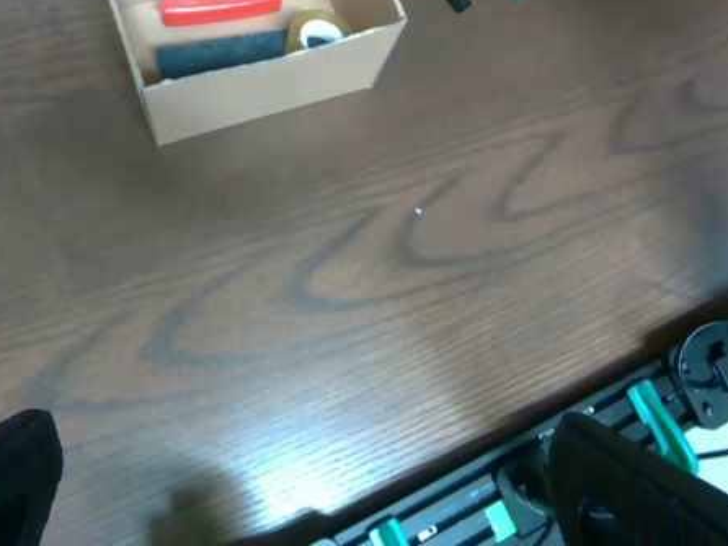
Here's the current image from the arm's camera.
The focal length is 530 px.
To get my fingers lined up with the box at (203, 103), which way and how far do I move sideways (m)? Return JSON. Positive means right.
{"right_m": -0.069}
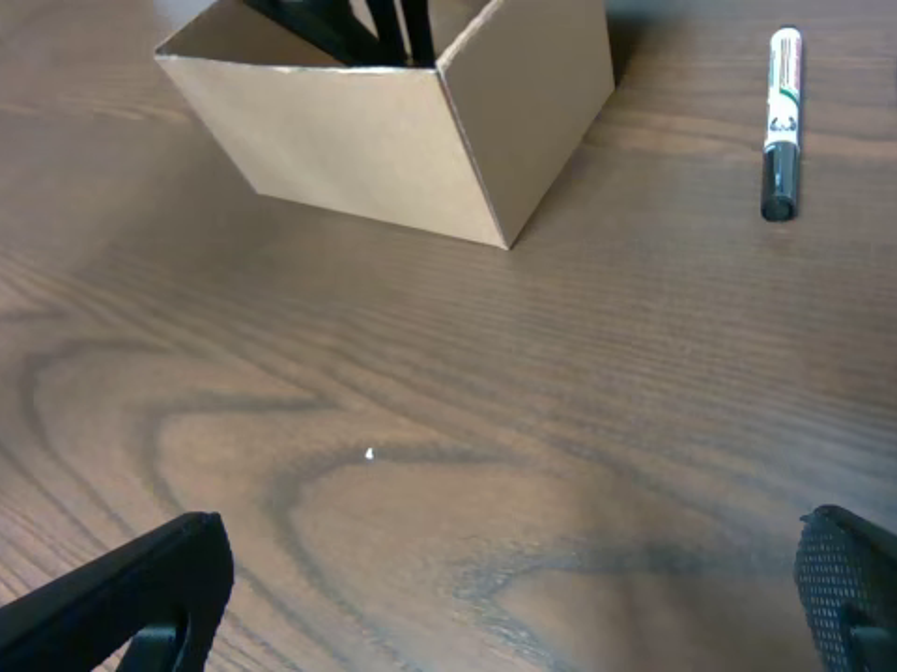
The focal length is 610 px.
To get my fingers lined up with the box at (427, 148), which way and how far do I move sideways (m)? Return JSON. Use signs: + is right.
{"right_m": -0.035}
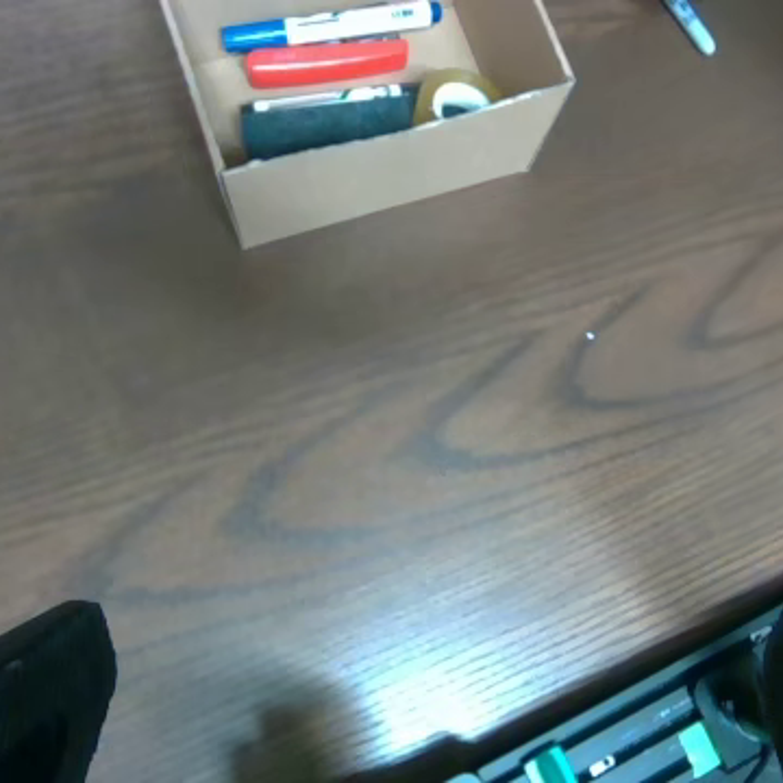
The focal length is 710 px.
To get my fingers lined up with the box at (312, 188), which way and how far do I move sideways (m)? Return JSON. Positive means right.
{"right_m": -0.064}
